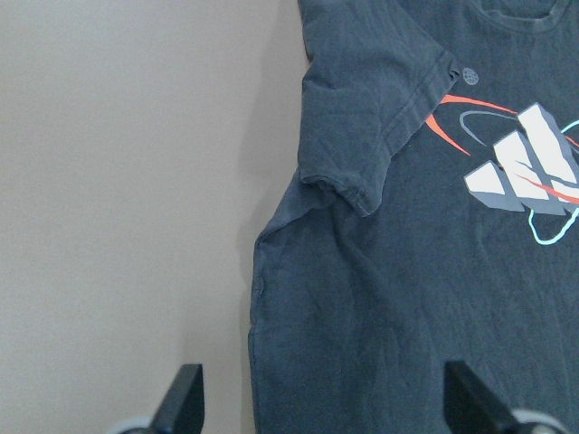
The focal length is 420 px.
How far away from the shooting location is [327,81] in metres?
0.291

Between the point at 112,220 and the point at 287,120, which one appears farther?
the point at 287,120

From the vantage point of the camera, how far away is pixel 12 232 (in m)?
0.225

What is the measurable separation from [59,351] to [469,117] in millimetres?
340

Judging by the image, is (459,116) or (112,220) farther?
(459,116)

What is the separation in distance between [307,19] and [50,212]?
222mm

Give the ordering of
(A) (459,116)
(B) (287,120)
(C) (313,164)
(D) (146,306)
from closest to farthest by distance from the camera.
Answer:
(D) (146,306) < (C) (313,164) < (B) (287,120) < (A) (459,116)

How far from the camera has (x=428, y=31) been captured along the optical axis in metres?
0.360

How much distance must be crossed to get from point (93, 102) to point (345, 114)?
0.526ft

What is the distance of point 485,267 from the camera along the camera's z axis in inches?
12.52

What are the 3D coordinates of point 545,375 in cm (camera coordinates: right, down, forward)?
(18.9, 11.6, 31.0)

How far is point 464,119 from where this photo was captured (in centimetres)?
35.1

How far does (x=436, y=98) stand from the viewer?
34.1 cm

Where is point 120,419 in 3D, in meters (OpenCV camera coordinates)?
(-0.088, 0.104, 0.219)

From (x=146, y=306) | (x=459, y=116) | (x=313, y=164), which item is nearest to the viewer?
(x=146, y=306)

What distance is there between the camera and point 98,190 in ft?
0.802

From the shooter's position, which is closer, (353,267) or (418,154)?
(353,267)

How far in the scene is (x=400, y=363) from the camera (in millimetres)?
273

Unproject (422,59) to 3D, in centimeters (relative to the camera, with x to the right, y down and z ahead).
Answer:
(10.6, -12.9, 33.8)

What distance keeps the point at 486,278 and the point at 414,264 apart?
0.207 ft

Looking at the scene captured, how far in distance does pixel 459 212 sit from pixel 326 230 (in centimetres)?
11.5

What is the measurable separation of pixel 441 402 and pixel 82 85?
30.4 centimetres

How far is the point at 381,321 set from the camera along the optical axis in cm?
27.7
